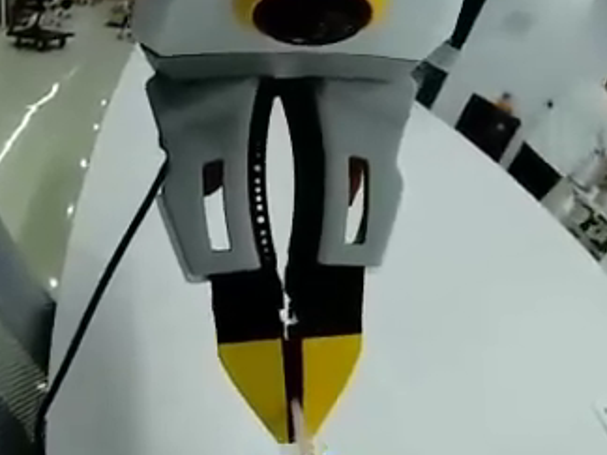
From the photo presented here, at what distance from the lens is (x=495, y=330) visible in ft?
1.410

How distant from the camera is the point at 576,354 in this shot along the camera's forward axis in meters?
0.461

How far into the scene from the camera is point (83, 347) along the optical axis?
23.3 cm

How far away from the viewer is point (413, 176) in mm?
756

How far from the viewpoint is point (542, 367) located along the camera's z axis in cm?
40.3

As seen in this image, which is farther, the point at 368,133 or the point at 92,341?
the point at 92,341

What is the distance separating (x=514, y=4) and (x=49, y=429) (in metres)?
3.095

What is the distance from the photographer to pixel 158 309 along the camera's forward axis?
0.286 metres

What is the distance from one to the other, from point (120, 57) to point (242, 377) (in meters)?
4.415

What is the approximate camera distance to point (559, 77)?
212.1 cm

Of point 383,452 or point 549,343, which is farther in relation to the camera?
point 549,343

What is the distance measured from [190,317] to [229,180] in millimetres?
196

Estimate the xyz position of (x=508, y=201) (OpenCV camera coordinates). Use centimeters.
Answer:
(53.2, -7.8, 93.1)

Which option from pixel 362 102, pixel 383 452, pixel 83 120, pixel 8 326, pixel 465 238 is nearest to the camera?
pixel 362 102

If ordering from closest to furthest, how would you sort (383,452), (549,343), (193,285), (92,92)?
(383,452)
(193,285)
(549,343)
(92,92)

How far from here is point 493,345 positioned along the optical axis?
40.4cm

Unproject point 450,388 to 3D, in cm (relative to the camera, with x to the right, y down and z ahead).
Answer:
(13.7, 14.7, 32.5)

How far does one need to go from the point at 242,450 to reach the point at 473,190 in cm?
80.6

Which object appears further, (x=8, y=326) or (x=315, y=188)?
(x=8, y=326)

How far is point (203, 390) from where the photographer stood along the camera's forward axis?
0.801 ft

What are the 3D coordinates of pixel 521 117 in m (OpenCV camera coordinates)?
(1.462, -0.782, 2.314)

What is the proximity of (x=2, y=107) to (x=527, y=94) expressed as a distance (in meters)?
3.624

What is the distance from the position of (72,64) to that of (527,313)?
4.012m
